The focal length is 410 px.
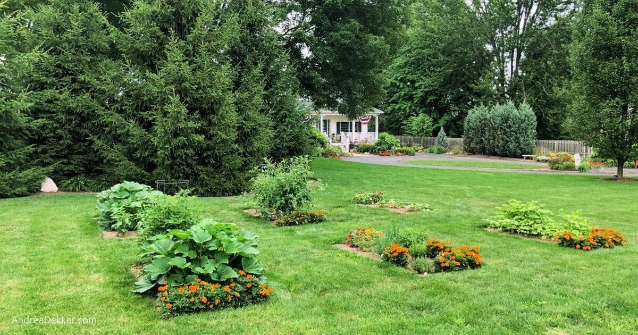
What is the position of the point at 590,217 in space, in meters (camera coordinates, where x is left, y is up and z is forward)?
(-5.33, -0.97, 8.05)

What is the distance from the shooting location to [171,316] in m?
3.38

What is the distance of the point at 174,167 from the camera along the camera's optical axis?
406 inches

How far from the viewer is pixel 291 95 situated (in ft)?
46.0

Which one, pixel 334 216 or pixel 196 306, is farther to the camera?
pixel 334 216

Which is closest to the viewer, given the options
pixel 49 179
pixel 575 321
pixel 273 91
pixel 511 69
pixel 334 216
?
pixel 575 321

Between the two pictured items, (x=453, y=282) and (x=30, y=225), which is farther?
(x=30, y=225)

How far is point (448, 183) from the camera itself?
539 inches

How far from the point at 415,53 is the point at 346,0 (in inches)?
1028

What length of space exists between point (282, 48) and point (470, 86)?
25142mm

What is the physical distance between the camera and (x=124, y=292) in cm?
390

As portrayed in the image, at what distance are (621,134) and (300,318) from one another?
16.3m

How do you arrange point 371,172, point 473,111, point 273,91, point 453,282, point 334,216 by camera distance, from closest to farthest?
point 453,282, point 334,216, point 273,91, point 371,172, point 473,111

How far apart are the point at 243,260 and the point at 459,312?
201 centimetres

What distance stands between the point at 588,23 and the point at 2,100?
60.5ft

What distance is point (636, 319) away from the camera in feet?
10.9

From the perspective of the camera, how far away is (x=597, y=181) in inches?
571

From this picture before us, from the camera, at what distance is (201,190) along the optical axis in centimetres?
1048

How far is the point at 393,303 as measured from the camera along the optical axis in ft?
12.1

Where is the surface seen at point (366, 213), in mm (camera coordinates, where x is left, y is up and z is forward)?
(-933, -912, 8148)

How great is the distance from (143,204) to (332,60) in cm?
1236

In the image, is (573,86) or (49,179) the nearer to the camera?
(49,179)

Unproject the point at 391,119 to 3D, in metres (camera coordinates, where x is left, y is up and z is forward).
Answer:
(-7.73, 5.12, 43.75)
